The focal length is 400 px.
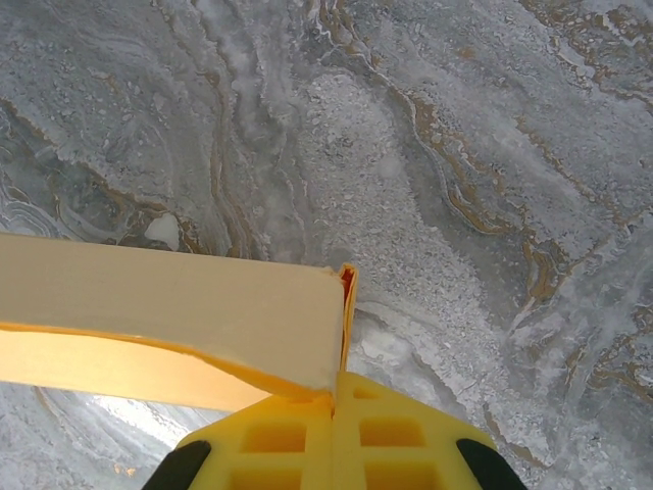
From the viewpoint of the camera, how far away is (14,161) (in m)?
0.234

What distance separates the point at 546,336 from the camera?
19.3 cm

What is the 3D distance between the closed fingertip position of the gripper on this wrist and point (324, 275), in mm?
32

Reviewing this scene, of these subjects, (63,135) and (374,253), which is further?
(63,135)

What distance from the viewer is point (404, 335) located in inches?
7.88

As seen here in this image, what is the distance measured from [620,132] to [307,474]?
22.7 cm

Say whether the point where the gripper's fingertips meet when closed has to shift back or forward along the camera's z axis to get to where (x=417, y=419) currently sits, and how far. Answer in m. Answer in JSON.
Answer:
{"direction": "back", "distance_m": 0.023}

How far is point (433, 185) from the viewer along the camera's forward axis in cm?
20.7

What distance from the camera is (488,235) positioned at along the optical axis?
0.660 ft

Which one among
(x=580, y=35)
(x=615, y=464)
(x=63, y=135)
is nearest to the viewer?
(x=615, y=464)

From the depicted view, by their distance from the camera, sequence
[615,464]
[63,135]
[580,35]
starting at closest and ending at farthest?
[615,464]
[580,35]
[63,135]

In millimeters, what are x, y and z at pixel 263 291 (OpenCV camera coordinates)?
(-16, 12, 101)

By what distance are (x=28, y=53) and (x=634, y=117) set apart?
34.4 centimetres

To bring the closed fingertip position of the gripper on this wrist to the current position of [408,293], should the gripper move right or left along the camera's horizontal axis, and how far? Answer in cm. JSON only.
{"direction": "right", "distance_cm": 4.0}

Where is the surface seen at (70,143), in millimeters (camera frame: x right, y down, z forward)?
(-151, -60, 231)

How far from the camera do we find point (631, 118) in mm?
200

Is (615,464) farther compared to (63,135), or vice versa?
(63,135)

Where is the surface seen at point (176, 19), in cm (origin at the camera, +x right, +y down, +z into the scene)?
(-9.0, -13.3, 23.3)

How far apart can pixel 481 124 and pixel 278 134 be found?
108 mm

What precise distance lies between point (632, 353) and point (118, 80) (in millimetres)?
310

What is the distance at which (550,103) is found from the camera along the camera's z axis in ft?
0.673

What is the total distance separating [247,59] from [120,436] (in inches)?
8.55

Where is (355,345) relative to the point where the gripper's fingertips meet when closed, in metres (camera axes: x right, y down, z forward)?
(0.013, 0.015, 0.109)

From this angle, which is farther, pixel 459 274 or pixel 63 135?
pixel 63 135

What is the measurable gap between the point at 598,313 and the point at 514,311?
0.039 m

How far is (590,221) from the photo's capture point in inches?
7.74

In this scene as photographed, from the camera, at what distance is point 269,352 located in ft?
0.302
